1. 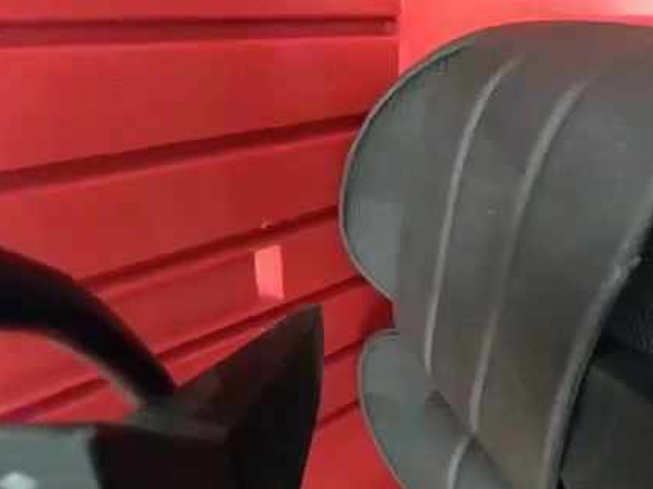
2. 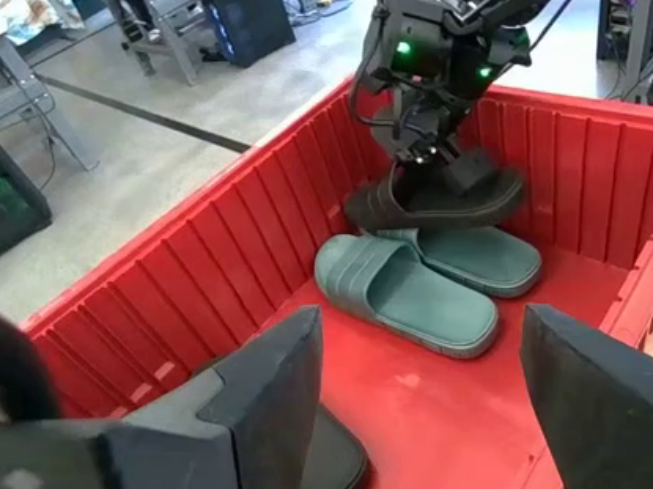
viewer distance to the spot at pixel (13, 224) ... 263 centimetres
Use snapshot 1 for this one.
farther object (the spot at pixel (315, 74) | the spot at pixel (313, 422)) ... The spot at pixel (315, 74)
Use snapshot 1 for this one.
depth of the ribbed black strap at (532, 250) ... 8 centimetres
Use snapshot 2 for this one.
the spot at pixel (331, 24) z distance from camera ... 368 centimetres
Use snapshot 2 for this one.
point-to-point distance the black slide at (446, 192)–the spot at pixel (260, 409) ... 55 centimetres
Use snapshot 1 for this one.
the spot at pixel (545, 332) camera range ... 9 centimetres
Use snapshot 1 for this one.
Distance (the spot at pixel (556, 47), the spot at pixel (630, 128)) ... 3 centimetres
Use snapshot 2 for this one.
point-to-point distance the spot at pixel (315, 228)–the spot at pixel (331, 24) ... 339 centimetres
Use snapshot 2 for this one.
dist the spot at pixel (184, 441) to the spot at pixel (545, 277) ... 60 centimetres
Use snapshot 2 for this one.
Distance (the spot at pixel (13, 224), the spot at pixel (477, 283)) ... 266 centimetres
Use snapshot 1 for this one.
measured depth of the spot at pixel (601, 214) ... 7 centimetres
